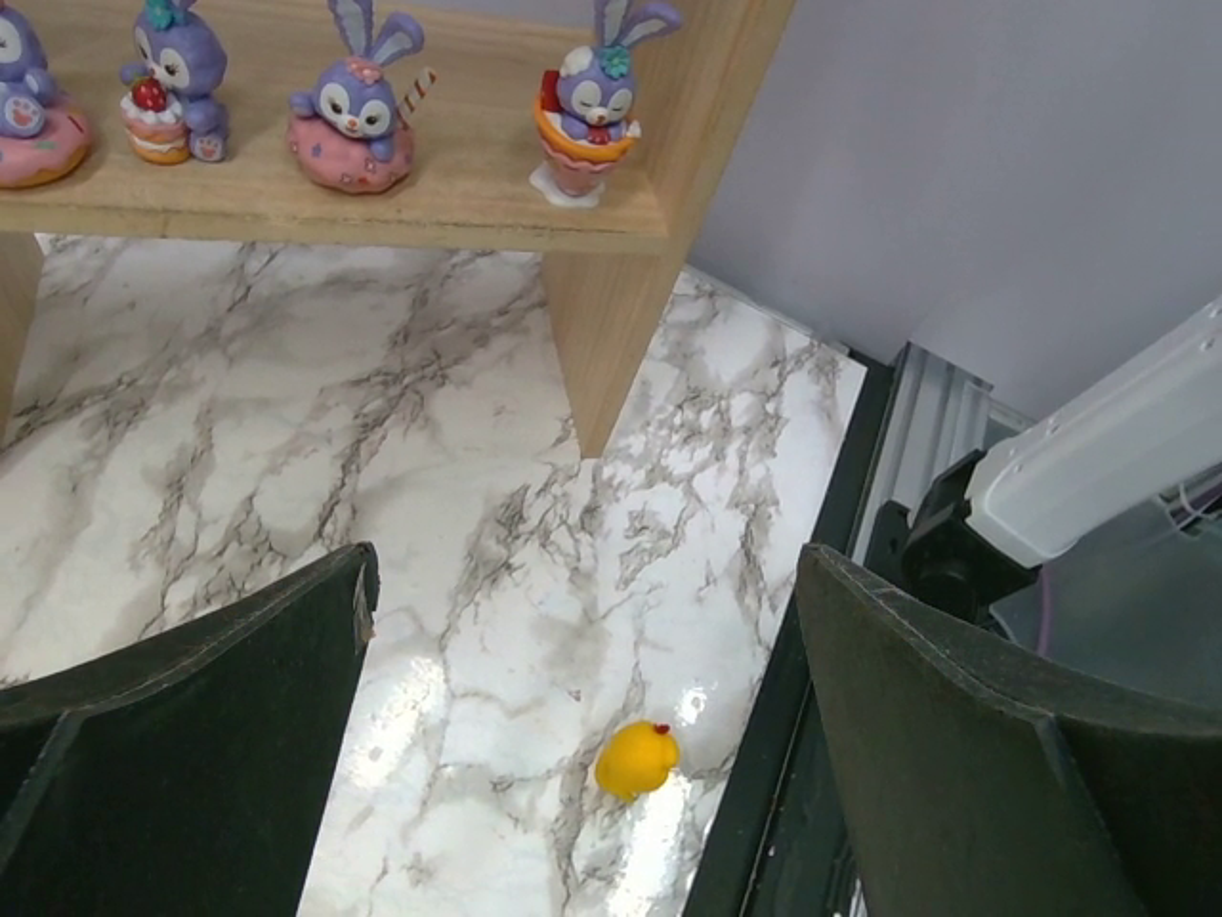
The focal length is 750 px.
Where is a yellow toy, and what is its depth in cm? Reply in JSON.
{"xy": [638, 759], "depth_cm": 40.9}
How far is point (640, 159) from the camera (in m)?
0.418
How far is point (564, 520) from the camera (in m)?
0.535
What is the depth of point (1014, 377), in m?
0.704
